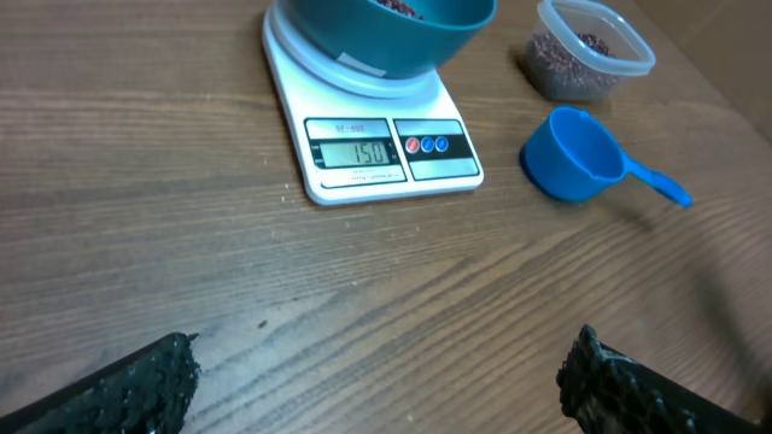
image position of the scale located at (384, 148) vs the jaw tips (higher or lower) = higher
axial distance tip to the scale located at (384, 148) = 0.216 m
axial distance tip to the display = 0.201 m
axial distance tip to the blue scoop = 0.250 m
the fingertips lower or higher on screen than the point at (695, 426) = higher
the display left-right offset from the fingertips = 0.024 m left
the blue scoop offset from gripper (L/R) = 0.159 m right
